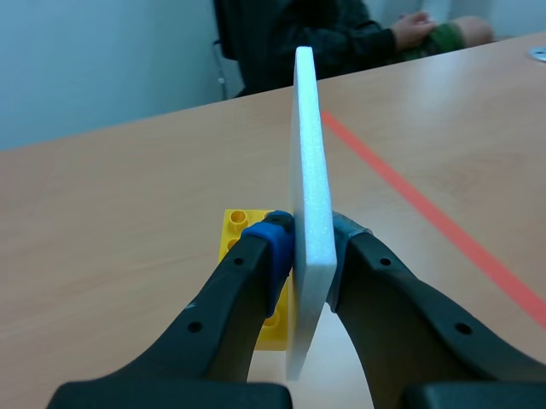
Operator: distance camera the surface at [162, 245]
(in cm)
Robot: 29.6 cm
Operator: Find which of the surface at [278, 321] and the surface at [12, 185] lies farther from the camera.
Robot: the surface at [12, 185]
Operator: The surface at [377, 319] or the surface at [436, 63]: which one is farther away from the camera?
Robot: the surface at [436, 63]
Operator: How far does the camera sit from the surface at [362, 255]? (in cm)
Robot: 9.3 cm
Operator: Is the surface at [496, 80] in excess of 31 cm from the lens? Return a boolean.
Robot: true
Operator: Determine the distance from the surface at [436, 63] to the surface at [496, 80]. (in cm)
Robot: 9.6 cm
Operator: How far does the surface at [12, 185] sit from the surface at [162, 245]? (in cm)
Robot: 21.2 cm
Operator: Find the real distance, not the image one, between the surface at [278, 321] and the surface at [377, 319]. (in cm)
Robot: 6.4 cm
